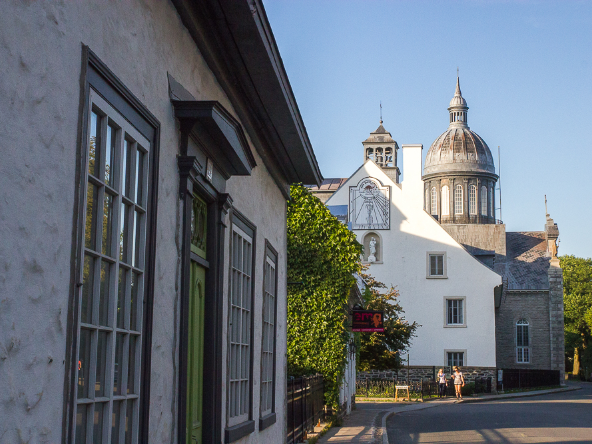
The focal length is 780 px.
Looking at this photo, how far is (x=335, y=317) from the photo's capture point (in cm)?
1843

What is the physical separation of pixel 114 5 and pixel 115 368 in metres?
1.95

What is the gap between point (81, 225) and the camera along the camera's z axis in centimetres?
362

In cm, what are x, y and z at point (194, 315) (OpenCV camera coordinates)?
(-82, 75, 630)

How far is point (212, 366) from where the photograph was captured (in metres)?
6.56

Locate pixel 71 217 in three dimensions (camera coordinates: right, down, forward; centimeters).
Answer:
(-101, -2, 351)

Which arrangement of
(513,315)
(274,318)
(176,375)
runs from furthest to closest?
(513,315) > (274,318) > (176,375)

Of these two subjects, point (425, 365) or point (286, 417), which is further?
point (425, 365)

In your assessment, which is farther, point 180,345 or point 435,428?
point 435,428

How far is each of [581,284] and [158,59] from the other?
80.8 meters

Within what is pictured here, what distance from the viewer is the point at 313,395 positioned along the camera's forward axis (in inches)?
667

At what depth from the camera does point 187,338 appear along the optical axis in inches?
222

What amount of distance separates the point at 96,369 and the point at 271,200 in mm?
6376

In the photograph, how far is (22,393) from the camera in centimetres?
303

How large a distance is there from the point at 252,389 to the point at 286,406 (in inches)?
116

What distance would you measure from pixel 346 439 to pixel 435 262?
29997 millimetres

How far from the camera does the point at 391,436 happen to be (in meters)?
17.3

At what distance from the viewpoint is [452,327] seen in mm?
43910

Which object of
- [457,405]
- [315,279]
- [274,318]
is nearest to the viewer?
[274,318]

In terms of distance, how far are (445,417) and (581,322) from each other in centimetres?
5772

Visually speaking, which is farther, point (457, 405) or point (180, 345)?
point (457, 405)

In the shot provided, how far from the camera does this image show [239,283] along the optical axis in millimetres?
7929

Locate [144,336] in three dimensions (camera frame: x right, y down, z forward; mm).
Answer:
(-901, 680, 4618)
